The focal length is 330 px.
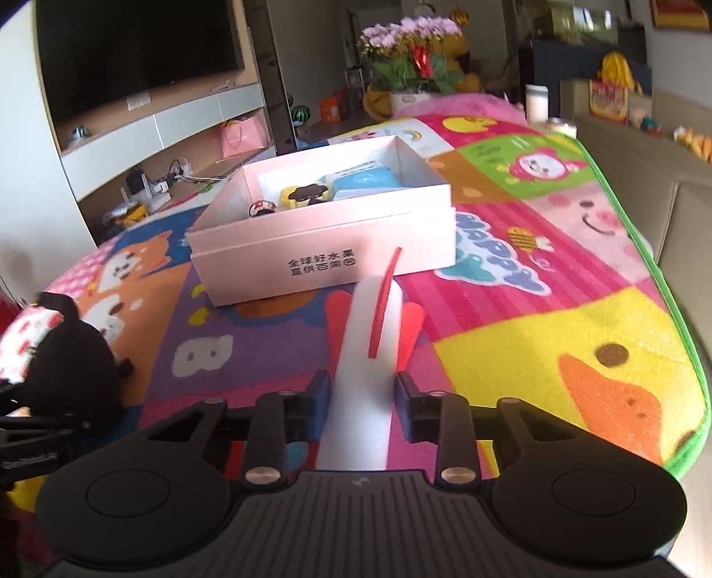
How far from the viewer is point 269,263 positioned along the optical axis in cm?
23.4

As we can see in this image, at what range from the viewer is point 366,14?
4293 millimetres

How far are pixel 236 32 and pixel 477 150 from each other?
2.371 m

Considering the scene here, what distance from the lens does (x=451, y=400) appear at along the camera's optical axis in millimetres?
86

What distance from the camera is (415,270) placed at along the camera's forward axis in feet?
0.820

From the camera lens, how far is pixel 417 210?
0.725 feet

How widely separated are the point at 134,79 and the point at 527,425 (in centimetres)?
193.1

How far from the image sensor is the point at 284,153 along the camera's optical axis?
8.158 feet

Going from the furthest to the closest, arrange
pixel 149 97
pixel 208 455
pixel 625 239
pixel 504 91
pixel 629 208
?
pixel 504 91, pixel 149 97, pixel 629 208, pixel 625 239, pixel 208 455

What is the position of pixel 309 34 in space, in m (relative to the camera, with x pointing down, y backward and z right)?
(-3.498, -3.323, -0.676)

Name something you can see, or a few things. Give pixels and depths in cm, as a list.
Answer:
- white plush toy [365, 356]: 12.7 cm
- pink box [329, 248]: 23.1 cm

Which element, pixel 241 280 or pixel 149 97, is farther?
pixel 149 97

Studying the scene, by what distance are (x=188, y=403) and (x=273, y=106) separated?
271.5 cm

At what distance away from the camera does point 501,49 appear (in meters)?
3.555

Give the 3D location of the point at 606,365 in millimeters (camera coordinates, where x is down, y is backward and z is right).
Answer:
(41, -160, 151)

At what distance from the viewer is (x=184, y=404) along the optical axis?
7.16 inches

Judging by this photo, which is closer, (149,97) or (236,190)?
(236,190)

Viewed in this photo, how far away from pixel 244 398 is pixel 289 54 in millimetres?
4100
